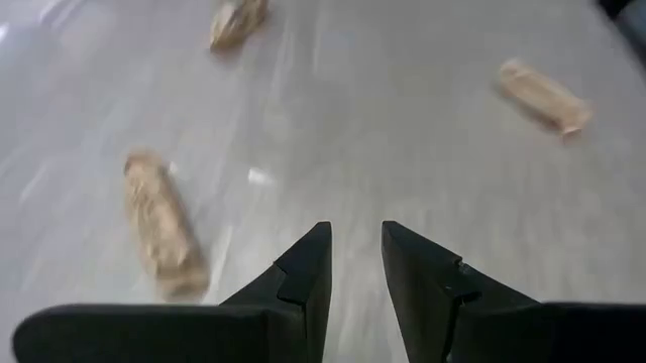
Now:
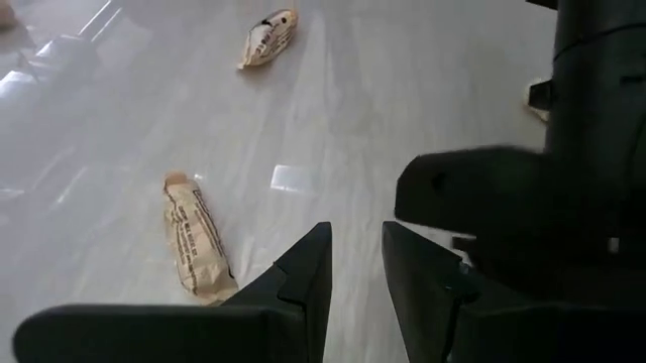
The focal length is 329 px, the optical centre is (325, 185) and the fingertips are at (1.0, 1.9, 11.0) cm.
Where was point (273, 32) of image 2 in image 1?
[243, 7]
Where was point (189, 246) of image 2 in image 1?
[151, 229]
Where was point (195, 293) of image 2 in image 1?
[159, 278]
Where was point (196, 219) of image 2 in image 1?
[159, 201]
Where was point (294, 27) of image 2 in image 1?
[266, 4]
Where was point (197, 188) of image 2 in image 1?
[161, 169]
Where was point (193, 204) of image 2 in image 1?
[156, 186]
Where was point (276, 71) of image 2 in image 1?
[248, 49]
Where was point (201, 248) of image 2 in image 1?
[164, 231]
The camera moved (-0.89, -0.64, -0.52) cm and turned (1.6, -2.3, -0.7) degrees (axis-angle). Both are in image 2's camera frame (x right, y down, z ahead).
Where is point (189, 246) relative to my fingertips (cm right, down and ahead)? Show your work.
In image 1: (151, 229)
Lens distortion: small
Corrected for the turn = (151, 229) rotated by (-1.6, 2.3, 0.7) degrees = (166, 235)
Disparity in x = 166 - 189 = -23 px
Pixels from centre = 166 - 325 = -159 px
Depth = (focal length * move right - pixels from centre * move ahead) / disparity = (329 * (-0.89) - (-159) * (-0.52)) / (-23) = (-292.81 - 82.68) / (-23) = -375.49 / (-23) = 16.3 cm
Right of the camera = (x - centre x) * depth / focal length = (189 - 325) * 16.3 / 329 = -6.7 cm
Down from the camera = (y - centre y) * depth / focal length = (246 - 185) * 16.3 / 329 = 3.0 cm
From the fingertips = (right, down, depth) - fingertips = (-6.7, 3.0, 16.3) - (1.0, 1.9, 11.0) = (-7.7, 1.1, 5.3) cm
If I closed now, would that point be between the fingertips? no
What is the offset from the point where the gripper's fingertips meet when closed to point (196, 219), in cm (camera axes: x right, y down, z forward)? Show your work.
In image 1: (159, 201)
Lens distortion: small
Corrected for the turn = (159, 201) rotated by (-1.6, 2.3, 0.7) degrees = (175, 208)
Disparity in x = 175 - 196 = -21 px
Pixels from centre = 175 - 325 = -150 px
Depth = (focal length * move right - pixels from centre * move ahead) / disparity = (329 * (-0.89) - (-150) * (-0.52)) / (-21) = (-292.81 - 78) / (-21) = -370.81 / (-21) = 17.7 cm
Right of the camera = (x - centre x) * depth / focal length = (196 - 325) * 17.7 / 329 = -6.9 cm
Down from the camera = (y - centre y) * depth / focal length = (219 - 185) * 17.7 / 329 = 1.8 cm
From the fingertips = (right, down, depth) - fingertips = (-6.9, 1.8, 17.7) - (1.0, 1.9, 11.0) = (-7.9, -0.1, 6.7) cm
If I closed now, would that point be between the fingertips? no
